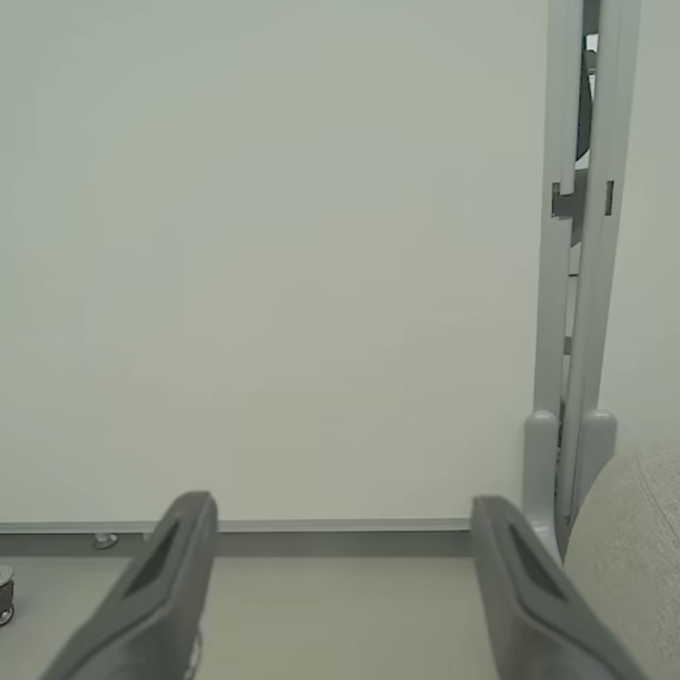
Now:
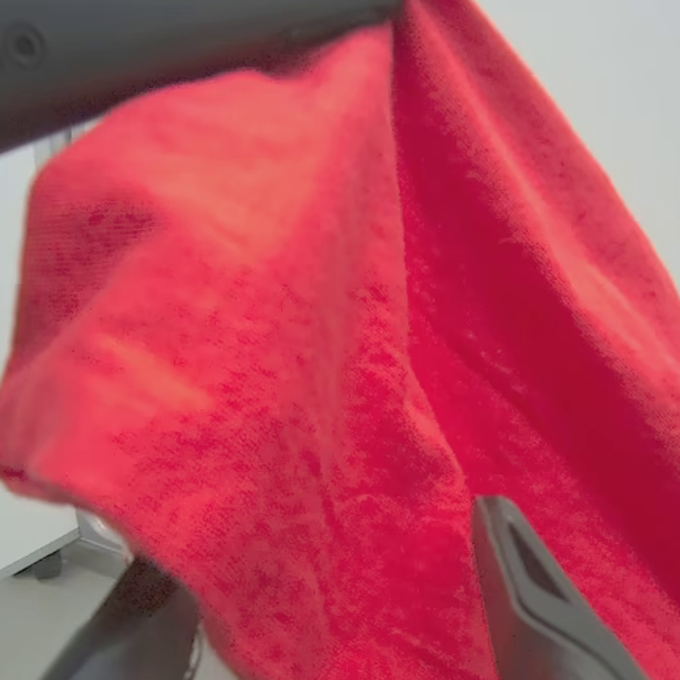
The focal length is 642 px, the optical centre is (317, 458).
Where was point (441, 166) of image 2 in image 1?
moved
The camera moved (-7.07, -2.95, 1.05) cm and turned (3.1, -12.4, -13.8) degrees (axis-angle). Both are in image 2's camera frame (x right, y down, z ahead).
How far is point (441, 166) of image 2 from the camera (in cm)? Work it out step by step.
Same point in image 1: it moved, so can't triangulate
Depth by eye ~ 12.2 cm
